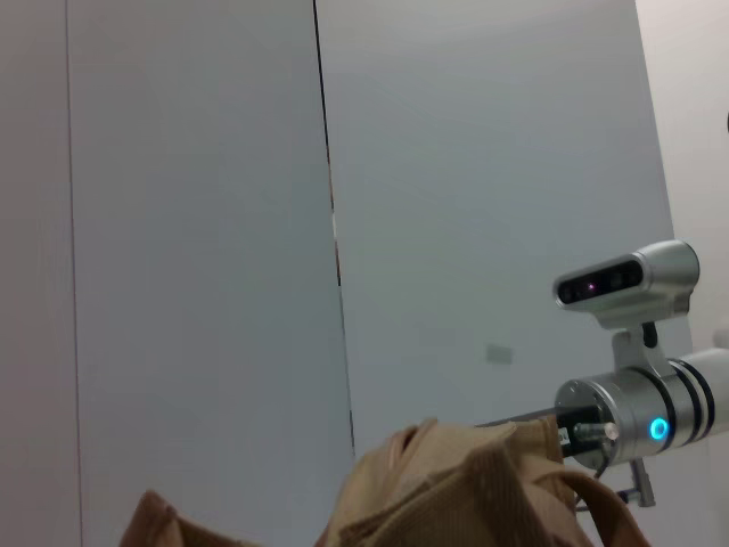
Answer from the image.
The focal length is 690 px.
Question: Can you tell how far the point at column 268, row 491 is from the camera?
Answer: 73.6 cm.

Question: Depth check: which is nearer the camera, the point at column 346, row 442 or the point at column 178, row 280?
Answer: The point at column 178, row 280.

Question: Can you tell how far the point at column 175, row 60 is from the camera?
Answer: 71.9 cm.

